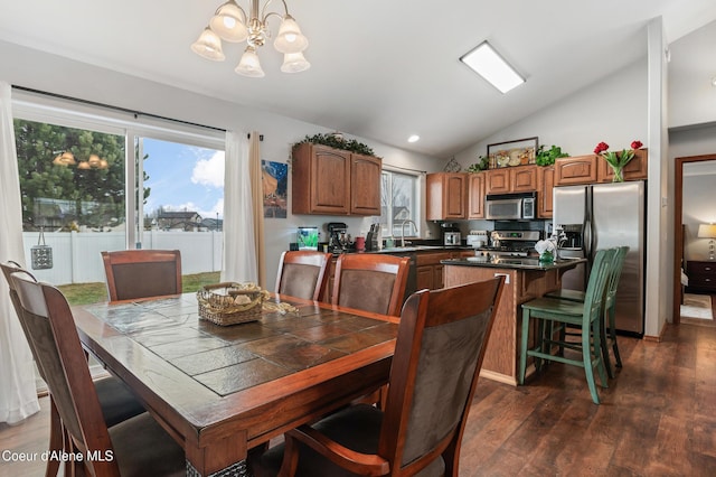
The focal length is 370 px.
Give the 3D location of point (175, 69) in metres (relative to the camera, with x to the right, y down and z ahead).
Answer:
(-1.50, -1.38, 3.02)

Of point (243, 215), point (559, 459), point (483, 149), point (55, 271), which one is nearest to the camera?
point (559, 459)

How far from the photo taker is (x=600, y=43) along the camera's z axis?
414 centimetres

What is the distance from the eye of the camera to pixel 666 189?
4.35 meters

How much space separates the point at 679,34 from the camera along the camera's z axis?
4293 mm

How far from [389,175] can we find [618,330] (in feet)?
11.7

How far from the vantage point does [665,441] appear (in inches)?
79.9

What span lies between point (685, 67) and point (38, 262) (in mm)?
6811

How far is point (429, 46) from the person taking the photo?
3541 mm

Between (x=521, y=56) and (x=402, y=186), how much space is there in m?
2.51

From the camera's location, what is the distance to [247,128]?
3.73 metres

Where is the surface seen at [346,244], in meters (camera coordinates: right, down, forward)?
(-0.15, 0.08, 4.61)

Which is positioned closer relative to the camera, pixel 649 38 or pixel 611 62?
pixel 649 38

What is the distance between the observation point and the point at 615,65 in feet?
15.5

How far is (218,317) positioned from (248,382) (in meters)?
0.61

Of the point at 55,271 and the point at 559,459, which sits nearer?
the point at 559,459

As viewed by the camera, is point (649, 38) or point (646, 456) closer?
point (646, 456)

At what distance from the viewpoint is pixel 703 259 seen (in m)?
6.71

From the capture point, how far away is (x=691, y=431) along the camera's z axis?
2129 mm

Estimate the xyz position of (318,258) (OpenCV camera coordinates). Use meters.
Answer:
(-0.24, 0.12, 2.24)

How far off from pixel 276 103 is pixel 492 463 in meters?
3.55

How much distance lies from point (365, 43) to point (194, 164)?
194 cm

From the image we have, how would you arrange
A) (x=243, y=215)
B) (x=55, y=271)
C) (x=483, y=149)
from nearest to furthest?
1. (x=55, y=271)
2. (x=243, y=215)
3. (x=483, y=149)
